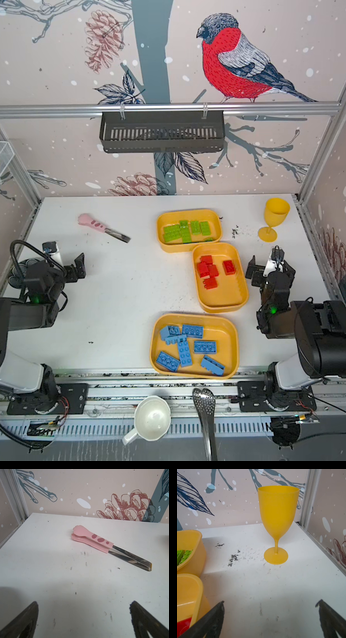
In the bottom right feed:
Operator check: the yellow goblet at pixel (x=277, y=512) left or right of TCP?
right
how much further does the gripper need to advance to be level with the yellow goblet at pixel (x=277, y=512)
131 mm.
